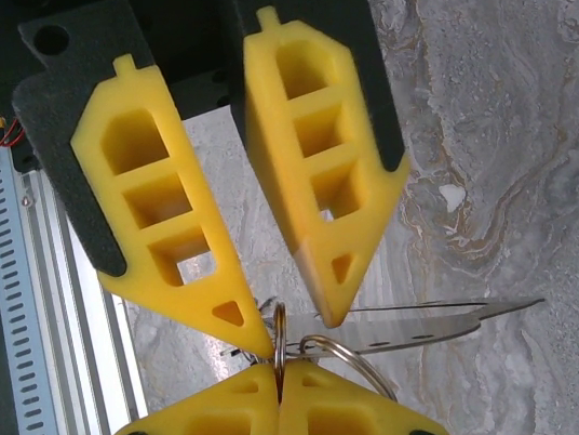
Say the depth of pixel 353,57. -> 84 millimeters
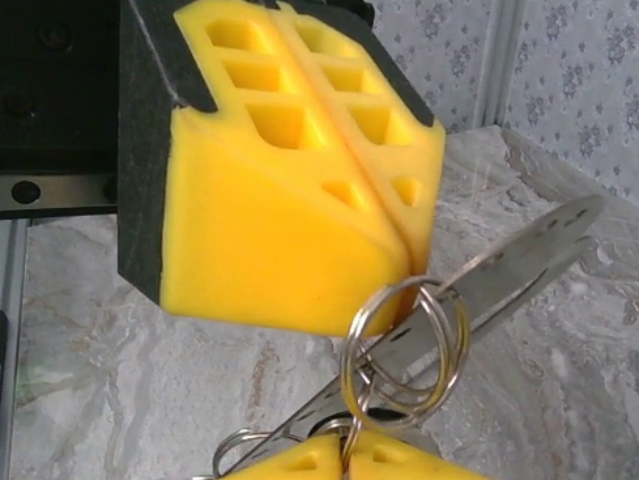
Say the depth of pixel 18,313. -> 523 millimeters
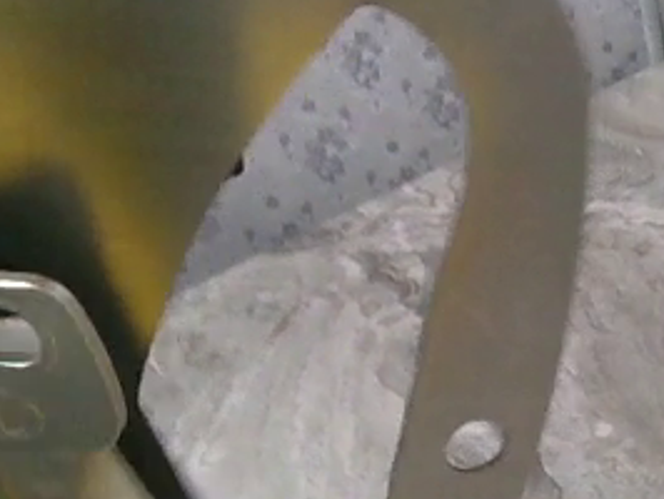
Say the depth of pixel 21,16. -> 92 millimeters
